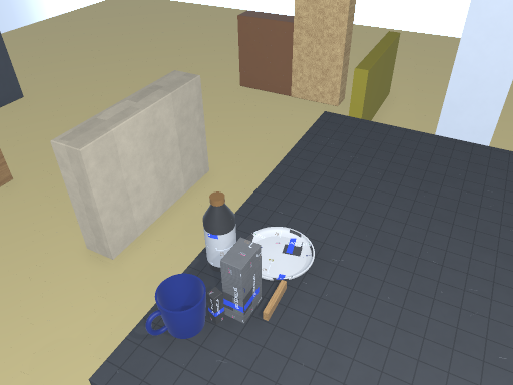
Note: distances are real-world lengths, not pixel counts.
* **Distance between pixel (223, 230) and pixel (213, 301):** 145 millimeters
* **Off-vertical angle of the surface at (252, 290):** 0°
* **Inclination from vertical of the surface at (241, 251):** 90°
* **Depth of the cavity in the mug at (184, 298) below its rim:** 79 millimeters
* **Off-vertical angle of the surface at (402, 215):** 90°
